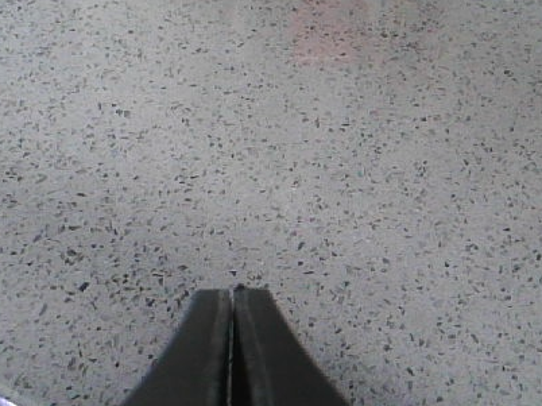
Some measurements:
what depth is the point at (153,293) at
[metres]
~0.233 metres
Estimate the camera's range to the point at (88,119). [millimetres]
~271 millimetres
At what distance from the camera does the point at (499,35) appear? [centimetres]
~33.6 centimetres
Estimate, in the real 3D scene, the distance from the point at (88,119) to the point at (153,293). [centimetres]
~8.4 centimetres
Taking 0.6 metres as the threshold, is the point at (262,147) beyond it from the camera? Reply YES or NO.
NO
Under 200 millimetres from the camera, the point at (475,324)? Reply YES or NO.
NO
